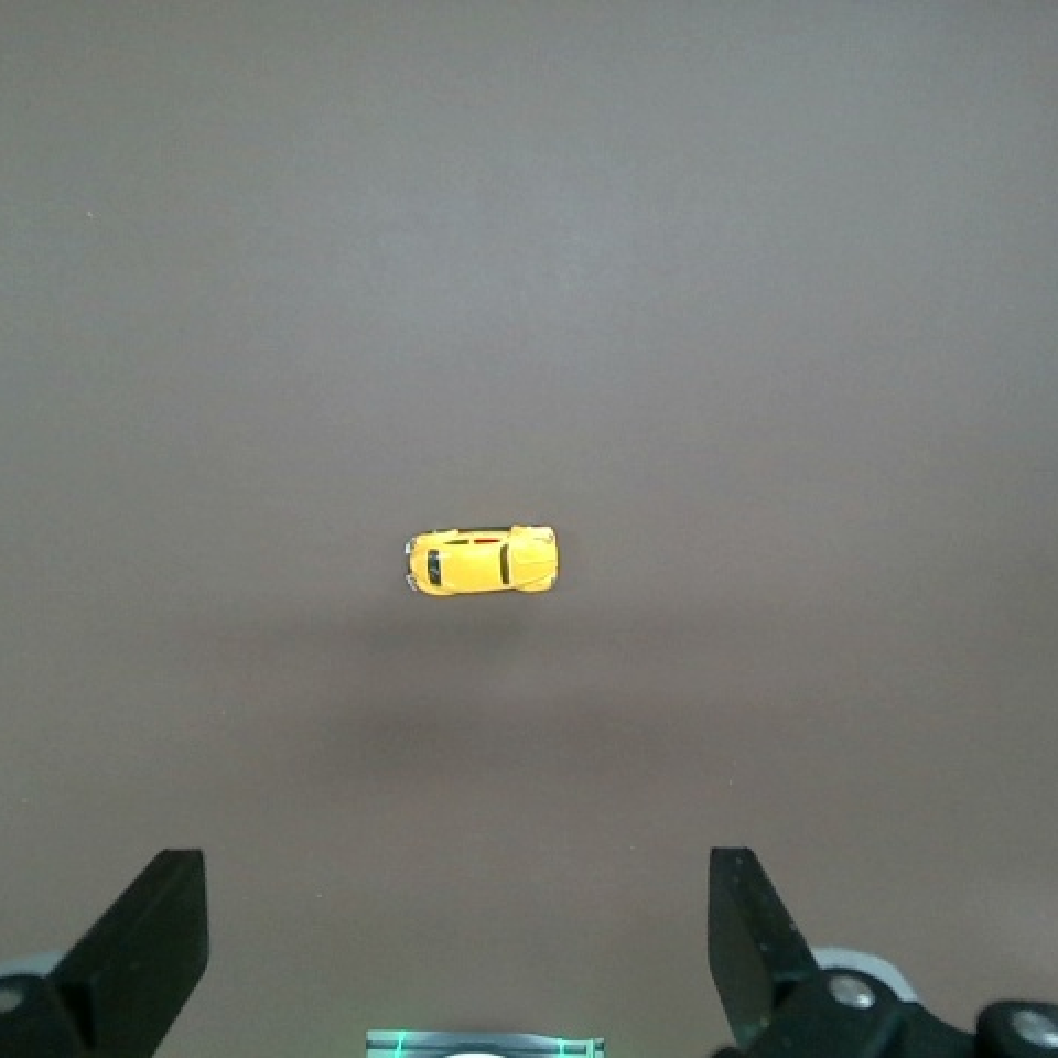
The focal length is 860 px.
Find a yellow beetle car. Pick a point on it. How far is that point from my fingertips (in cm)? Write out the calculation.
Where the fingertips would meet: at (460, 861), depth: about 16.4 cm
Yellow beetle car: at (450, 560), depth: about 59.6 cm
Ahead = object depth - fingertip depth = 59.6 - 16.4 = 43.2 cm
Right of the fingertips: about -3.3 cm
Down from the fingertips: about -4.7 cm
Straight-line distance = sqrt(ahead^2 + right^2 + down^2) = sqrt(43.2^2 + (-3.3)^2 + (-4.7)^2) = 43.6 cm
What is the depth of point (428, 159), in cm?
58.3
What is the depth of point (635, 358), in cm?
60.4
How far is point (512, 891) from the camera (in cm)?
67.2
